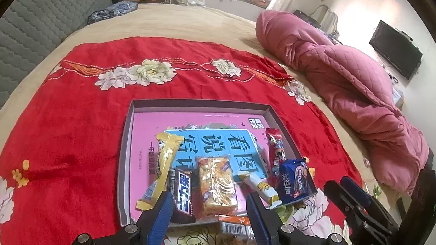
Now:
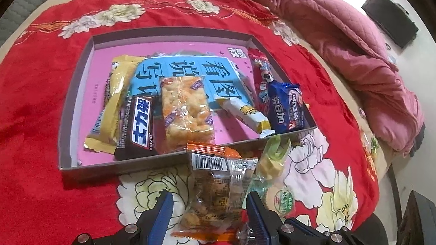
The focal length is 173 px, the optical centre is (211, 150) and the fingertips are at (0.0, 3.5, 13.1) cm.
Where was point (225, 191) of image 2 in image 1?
out of view
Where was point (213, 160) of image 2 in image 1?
[236, 227]
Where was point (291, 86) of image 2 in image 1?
[298, 161]
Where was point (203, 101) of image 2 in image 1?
[230, 180]
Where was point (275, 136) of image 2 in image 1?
[281, 206]
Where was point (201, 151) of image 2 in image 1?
[228, 220]
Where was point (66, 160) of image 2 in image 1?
[124, 218]
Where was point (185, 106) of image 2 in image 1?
[217, 184]
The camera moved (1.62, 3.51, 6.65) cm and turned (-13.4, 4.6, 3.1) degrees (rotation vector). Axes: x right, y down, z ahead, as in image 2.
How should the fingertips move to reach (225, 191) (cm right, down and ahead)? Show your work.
Same point in image 1: out of view, so can't triangulate
Estimated depth ≈ 13.3 cm
Right of the camera = (x - centre x) · depth / focal length = (225 - 211) · 13.3 / 173 = 1.1 cm
Down from the camera = (y - centre y) · depth / focal length = (191 - 150) · 13.3 / 173 = 3.2 cm
From the fingertips = (right, down, depth) - fingertips = (1.1, 3.2, 13.3) - (0.0, 3.5, 13.1) = (1.1, -0.3, 0.2) cm
Would closing now pinch that exact spot? yes
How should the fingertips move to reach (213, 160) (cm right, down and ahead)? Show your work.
Same point in image 1: (236, 227)
Lens distortion: too large to triangulate
Estimated depth ≈ 14.3 cm
Right of the camera = (x - centre x) · depth / focal length = (213 - 211) · 14.3 / 173 = 0.2 cm
Down from the camera = (y - centre y) · depth / focal length = (160 - 150) · 14.3 / 173 = 0.8 cm
From the fingertips = (right, down, depth) - fingertips = (0.2, 0.8, 14.3) - (0.0, 3.5, 13.1) = (0.2, -2.7, 1.2) cm
Would closing now pinch that exact spot? no
